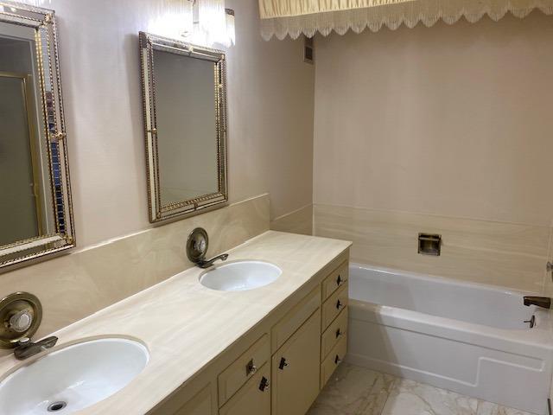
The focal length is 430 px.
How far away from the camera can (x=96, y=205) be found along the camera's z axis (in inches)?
55.5

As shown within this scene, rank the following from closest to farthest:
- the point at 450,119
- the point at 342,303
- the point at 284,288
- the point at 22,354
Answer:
the point at 22,354
the point at 284,288
the point at 342,303
the point at 450,119

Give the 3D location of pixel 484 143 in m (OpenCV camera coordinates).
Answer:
(1.23, -0.38, 2.54)

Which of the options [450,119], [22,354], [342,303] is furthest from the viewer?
[450,119]

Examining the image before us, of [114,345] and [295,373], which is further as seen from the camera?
[295,373]

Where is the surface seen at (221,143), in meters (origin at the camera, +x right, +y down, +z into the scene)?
(-0.26, -0.30, 2.00)

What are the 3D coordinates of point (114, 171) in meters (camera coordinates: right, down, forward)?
(-0.55, -0.12, 1.47)

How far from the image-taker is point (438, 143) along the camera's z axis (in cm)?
267

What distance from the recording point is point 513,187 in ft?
8.23

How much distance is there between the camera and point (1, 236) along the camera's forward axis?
3.73 feet

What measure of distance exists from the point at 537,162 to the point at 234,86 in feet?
5.74

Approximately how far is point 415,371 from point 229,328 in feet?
4.77

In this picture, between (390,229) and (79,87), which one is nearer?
(79,87)

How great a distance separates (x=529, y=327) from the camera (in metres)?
2.44

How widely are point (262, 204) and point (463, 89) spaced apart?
1.39 m

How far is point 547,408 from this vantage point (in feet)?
6.59

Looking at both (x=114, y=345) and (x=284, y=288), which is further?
(x=284, y=288)

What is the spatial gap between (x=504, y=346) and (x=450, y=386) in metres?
0.37

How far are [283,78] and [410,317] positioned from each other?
1.53 metres

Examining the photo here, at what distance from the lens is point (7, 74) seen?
112cm

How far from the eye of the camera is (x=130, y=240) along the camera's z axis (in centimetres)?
152

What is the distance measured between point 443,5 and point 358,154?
116 centimetres

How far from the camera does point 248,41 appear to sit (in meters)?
2.17
